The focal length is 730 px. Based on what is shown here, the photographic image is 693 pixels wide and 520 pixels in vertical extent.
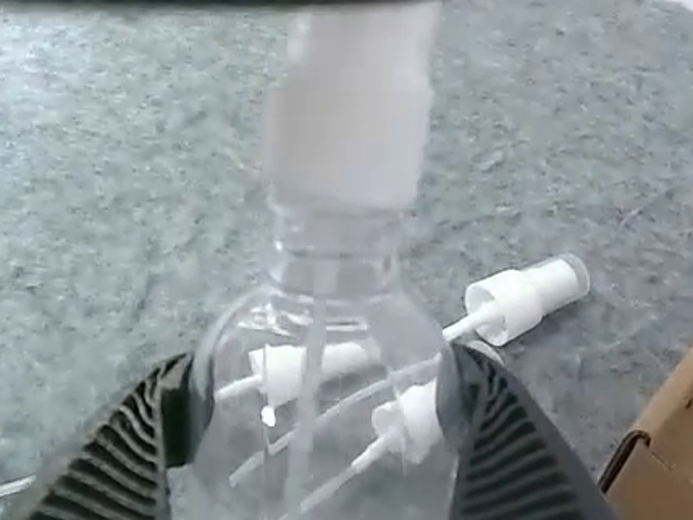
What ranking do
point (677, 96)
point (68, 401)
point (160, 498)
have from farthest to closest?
point (677, 96)
point (68, 401)
point (160, 498)

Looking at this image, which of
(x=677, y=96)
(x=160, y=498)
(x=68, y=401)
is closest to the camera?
(x=160, y=498)

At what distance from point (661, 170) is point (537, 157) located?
52 mm

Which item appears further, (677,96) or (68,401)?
(677,96)

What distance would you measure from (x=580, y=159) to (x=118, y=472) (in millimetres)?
264

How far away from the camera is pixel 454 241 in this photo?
28.8 cm

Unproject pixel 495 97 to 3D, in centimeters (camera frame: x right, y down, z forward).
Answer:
(7.0, -7.6, 33.9)

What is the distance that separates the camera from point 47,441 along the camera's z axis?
9.30 inches

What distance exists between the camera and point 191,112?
0.329 meters

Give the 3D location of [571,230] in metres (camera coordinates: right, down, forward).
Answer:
(0.090, -0.012, 0.291)

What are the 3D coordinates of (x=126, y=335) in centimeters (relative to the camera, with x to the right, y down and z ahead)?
(-7.8, 2.7, 26.2)

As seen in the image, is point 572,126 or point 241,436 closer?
point 241,436

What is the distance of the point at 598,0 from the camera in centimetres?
38.2

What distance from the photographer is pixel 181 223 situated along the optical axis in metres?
0.292

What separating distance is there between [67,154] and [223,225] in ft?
0.269

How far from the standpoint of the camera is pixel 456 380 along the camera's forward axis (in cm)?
12.3

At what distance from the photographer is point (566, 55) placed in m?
0.356

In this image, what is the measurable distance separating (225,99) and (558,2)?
0.186 m

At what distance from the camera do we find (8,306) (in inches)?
10.67

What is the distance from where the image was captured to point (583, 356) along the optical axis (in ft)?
0.844

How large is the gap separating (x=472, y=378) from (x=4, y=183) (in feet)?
0.835

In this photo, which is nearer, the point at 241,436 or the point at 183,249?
the point at 241,436
